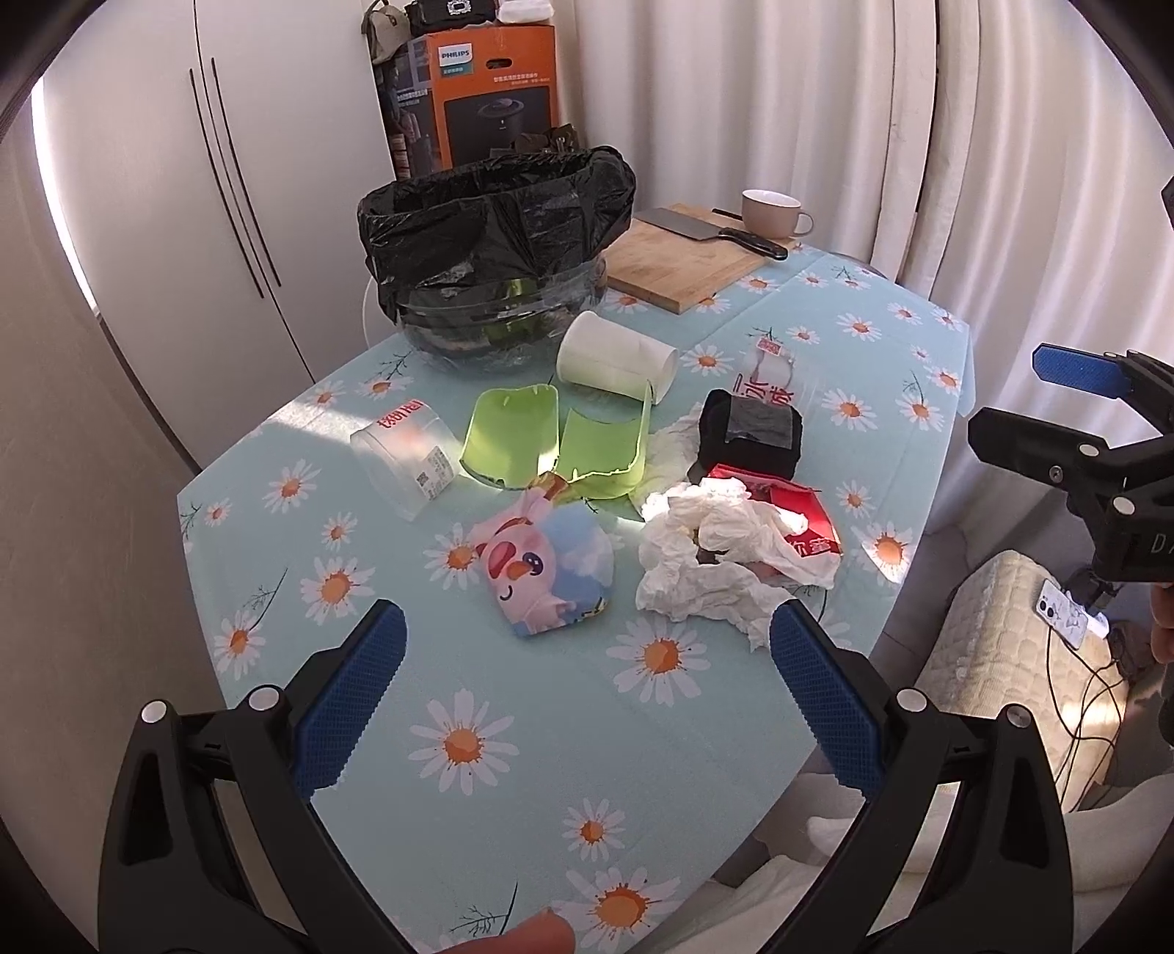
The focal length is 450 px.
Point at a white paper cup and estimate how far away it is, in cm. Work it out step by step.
Pixel: (605, 356)
Endpoints: (604, 390), (631, 329)
Apparent size = √((631 - 604)² + (390 - 329)²) = 67 px
True size ≈ 5.8 cm
Distance = focal length · true size / apparent size = 450 · 5.8 / 67 = 39.0 cm
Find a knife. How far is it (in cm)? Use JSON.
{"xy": [670, 220], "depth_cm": 66.9}
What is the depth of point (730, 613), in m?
0.262
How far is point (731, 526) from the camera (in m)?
0.252
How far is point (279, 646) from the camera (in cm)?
26.4
